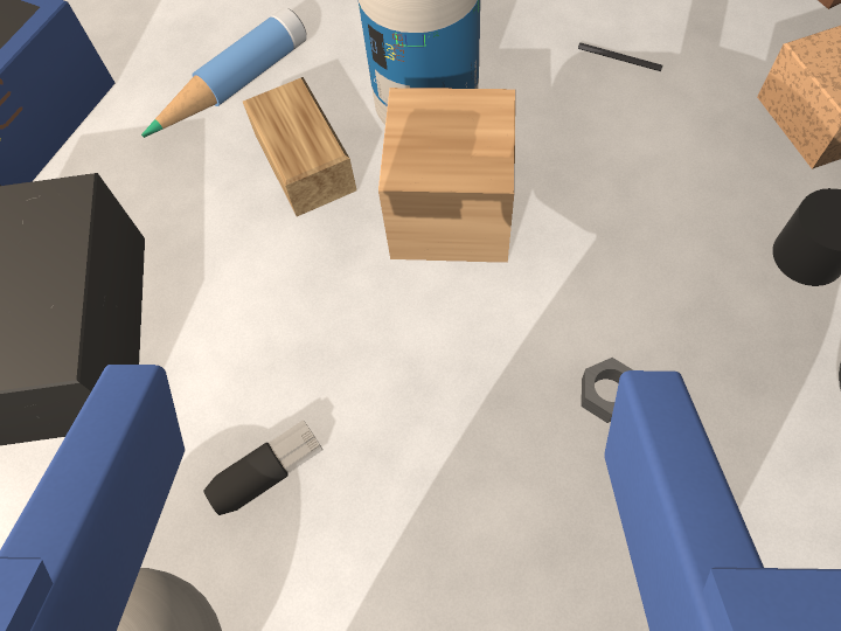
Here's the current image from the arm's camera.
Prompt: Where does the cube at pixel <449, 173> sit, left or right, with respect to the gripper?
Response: right

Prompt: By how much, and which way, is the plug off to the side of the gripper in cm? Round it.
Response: Roughly 5 cm to the left for the plug.

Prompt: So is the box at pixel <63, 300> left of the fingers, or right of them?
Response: left

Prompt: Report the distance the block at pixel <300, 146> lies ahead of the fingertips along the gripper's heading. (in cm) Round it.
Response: That'd be 19 cm.

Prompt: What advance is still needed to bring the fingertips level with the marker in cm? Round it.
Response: 24 cm from the fingertips.

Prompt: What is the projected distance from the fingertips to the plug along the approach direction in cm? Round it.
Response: Around 8 cm to go.

